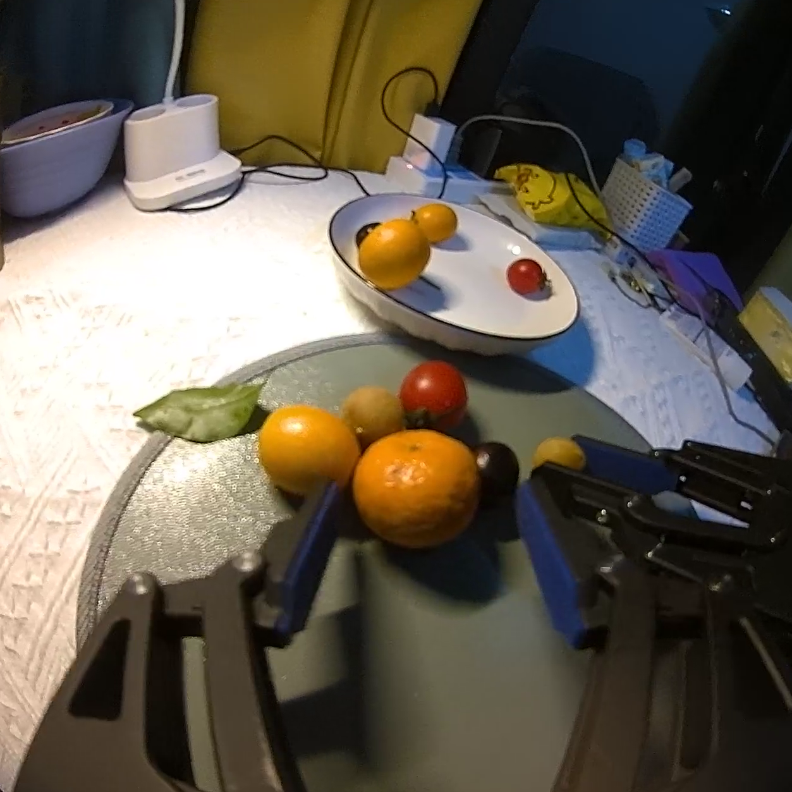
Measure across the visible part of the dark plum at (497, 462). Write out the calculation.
Physical span: about 2.3 cm
Opposite edges: (495, 441), (501, 497)
Apparent span = sqrt((501 - 495)^2 + (497 - 441)^2) = 56 px
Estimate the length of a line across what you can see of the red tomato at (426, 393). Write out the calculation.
Physical span: about 2.9 cm
Opposite edges: (399, 390), (467, 399)
Apparent span = sqrt((467 - 399)^2 + (399 - 390)^2) = 69 px
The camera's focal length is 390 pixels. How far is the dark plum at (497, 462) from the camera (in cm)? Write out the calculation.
Distance from the camera = focal length * physical span / apparent span = 390 * 2.3 / 56 = 16.0 cm
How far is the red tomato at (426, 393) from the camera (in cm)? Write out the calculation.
Distance from the camera = focal length * physical span / apparent span = 390 * 2.9 / 69 = 16.4 cm
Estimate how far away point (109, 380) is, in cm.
13.5
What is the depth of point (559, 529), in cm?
9.2
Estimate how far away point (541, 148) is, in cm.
38.8
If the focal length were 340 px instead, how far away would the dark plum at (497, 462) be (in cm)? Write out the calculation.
Distance from the camera = focal length * physical span / apparent span = 340 * 2.3 / 56 = 14.0 cm
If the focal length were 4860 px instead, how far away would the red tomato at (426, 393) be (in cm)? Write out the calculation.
Distance from the camera = focal length * physical span / apparent span = 4860 * 2.9 / 69 = 204.3 cm
